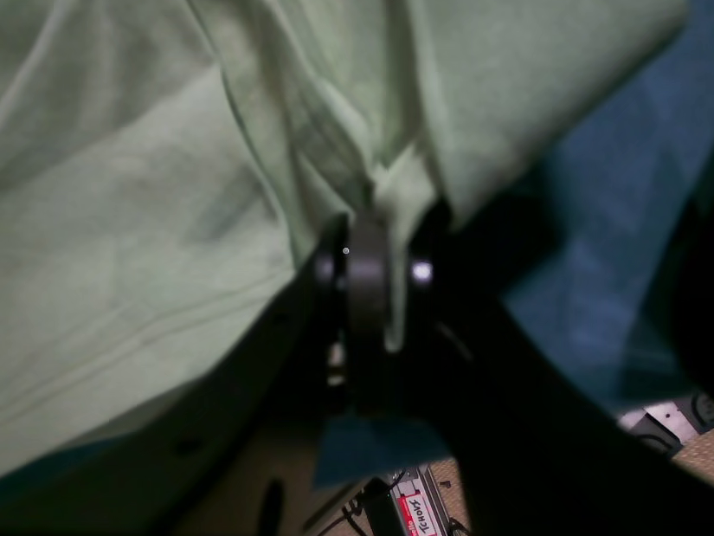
depth of the spot at pixel (580, 414):
5.9 cm
depth of the spot at pixel (447, 159):
9.7 cm
depth of the spot at pixel (299, 306):
8.5 cm
